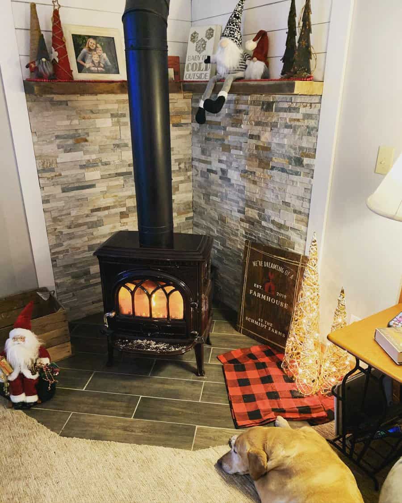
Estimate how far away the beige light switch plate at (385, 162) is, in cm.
173.0
